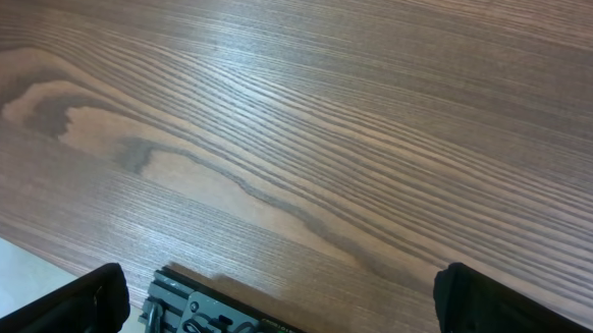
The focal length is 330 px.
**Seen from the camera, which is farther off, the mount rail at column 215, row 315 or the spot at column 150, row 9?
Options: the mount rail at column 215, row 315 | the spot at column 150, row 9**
the spot at column 150, row 9

